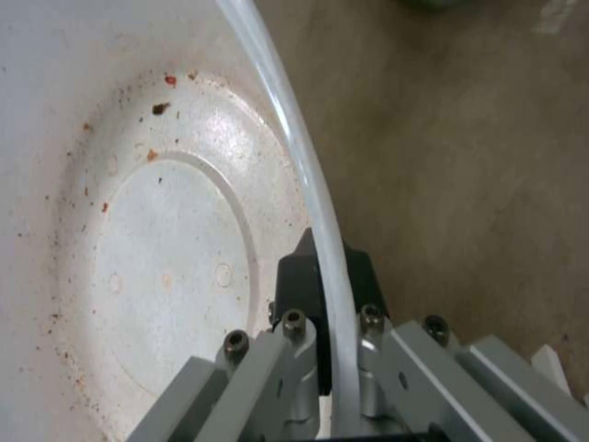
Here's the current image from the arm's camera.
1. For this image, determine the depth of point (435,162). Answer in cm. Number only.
77.4
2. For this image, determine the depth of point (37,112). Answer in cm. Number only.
17.5
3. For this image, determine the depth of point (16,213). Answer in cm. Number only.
18.5
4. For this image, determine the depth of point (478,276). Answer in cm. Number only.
78.4
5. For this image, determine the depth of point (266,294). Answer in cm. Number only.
18.5
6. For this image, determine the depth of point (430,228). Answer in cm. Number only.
80.8
